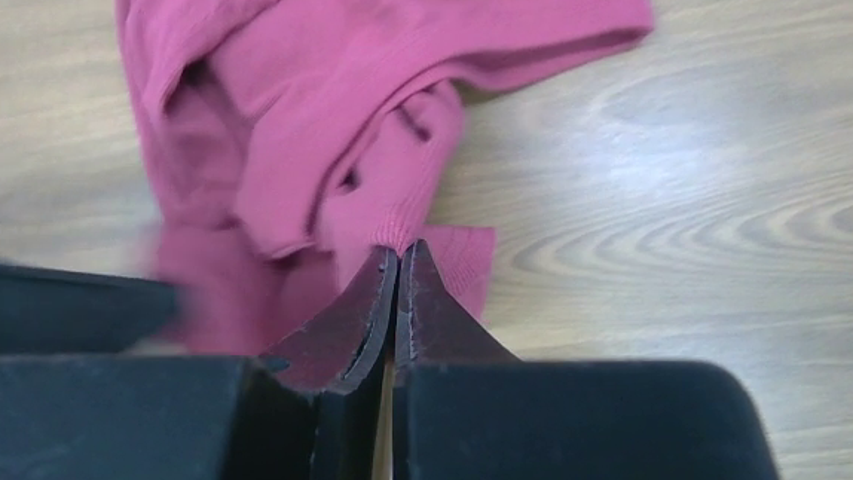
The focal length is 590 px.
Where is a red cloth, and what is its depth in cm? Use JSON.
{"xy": [299, 28], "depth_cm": 31.7}
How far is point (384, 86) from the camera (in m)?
0.298
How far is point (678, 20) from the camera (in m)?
0.292
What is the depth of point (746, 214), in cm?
27.8
